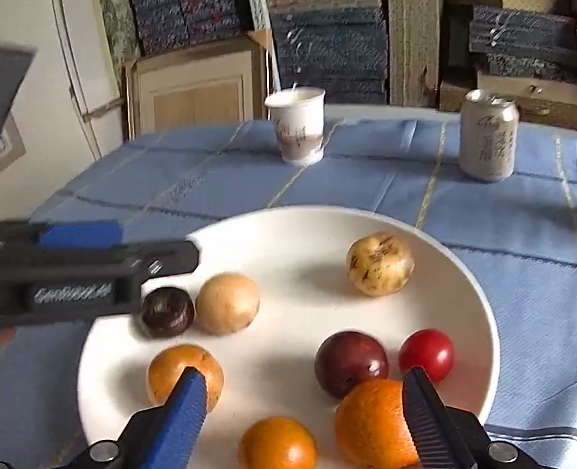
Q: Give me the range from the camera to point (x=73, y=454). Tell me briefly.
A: Roughly 20.4 cm.
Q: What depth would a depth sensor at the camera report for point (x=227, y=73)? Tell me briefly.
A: 129.9 cm, roughly.
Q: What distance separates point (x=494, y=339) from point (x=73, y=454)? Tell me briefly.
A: I'd say 27.1 cm.
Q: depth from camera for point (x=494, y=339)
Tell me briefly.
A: Roughly 19.2 cm.
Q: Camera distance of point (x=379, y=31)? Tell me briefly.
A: It's about 114.5 cm away.
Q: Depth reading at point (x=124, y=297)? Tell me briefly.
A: 13.6 cm from the camera.
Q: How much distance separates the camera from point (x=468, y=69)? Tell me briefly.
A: 115.9 cm from the camera.
